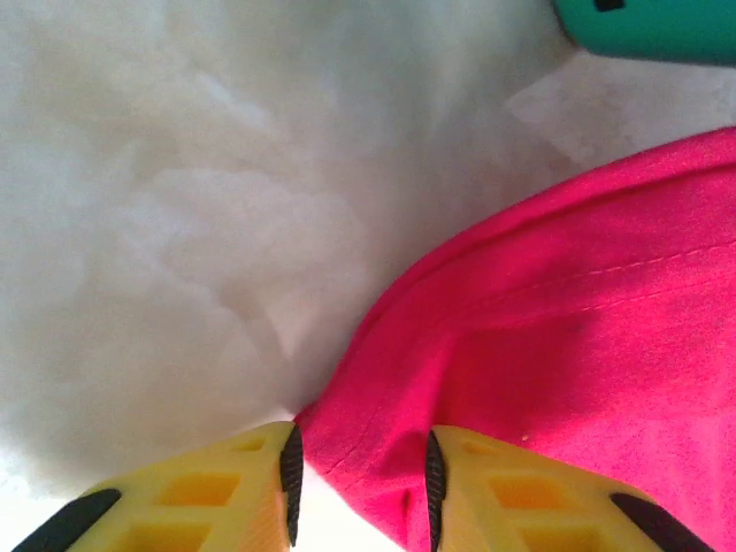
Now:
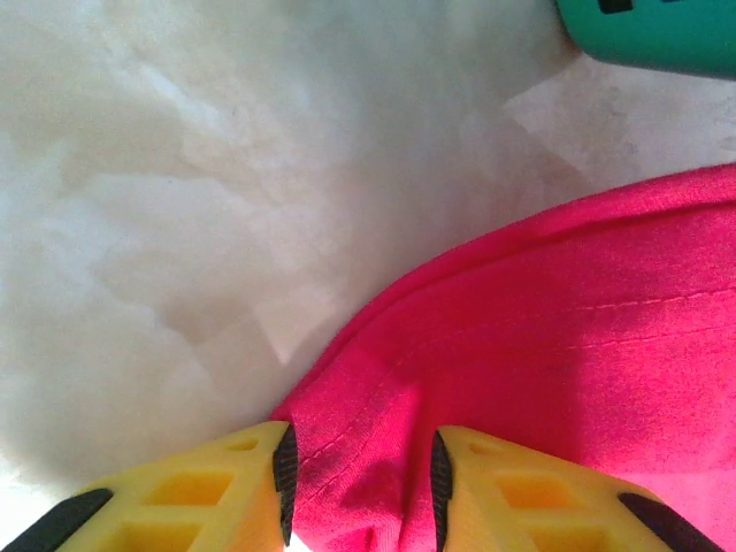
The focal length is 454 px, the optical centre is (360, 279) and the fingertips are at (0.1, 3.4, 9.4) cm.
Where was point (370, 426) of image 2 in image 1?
[398, 400]
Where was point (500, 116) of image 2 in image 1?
[507, 110]
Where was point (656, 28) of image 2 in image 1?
[648, 22]
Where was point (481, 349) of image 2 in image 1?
[500, 320]
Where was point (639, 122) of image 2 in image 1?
[637, 113]
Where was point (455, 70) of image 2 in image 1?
[465, 69]
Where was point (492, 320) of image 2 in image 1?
[509, 293]
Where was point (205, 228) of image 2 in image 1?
[253, 214]
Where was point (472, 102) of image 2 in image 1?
[481, 98]
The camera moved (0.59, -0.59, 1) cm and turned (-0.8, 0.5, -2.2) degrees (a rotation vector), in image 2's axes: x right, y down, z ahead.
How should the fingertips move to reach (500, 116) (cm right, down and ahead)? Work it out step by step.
Match in image 1: (507, 110)
Lens distortion: small
Corrected for the turn = (507, 110) rotated by (0.8, -0.5, 2.2) degrees = (510, 109)
Parallax in x = 510 - 500 = 10 px
Pixels from centre = 510 - 360 = 150 px
Depth = (focal length * move right - pixels from centre * move ahead) / parallax = (454 * 0.59 - 150 * 1) / 10 = (267.86 - 150) / 10 = 117.86 / 10 = 11.8 cm
Right of the camera = (x - centre x) * depth / focal length = (500 - 360) * 11.8 / 454 = 3.6 cm
Down from the camera = (y - centre y) * depth / focal length = (116 - 279) * 11.8 / 454 = -4.2 cm
Offset = (right, down, depth) - fingertips = (3.6, -4.2, 11.8) - (0.1, 3.4, 9.4) = (3.5, -7.6, 2.4) cm
If I closed now, would that point be between the fingertips? no
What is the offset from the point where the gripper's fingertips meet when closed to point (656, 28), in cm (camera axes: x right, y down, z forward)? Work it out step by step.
Match in image 1: (648, 22)
Lens distortion: small
Corrected for the turn = (648, 22) rotated by (0.8, -0.5, 2.2) degrees = (654, 26)
Parallax in x = 654 - 656 = -2 px, too small to triangulate
Depth by eye ~ 9.0 cm
Right of the camera = (x - centre x) * depth / focal length = (656 - 360) * 9.0 / 454 = 5.9 cm
Down from the camera = (y - centre y) * depth / focal length = (28 - 279) * 9.0 / 454 = -5.0 cm
Offset = (right, down, depth) - fingertips = (5.9, -5.0, 9.0) - (0.1, 3.4, 9.4) = (5.8, -8.4, -0.4) cm
If I closed now, would that point be between the fingertips? no
